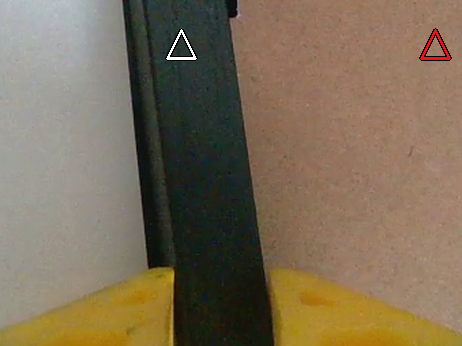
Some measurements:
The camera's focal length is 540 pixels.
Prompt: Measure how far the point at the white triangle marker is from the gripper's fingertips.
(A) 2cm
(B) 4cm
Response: (B) 4cm

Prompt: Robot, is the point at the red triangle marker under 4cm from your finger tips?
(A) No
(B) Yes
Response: (A) No

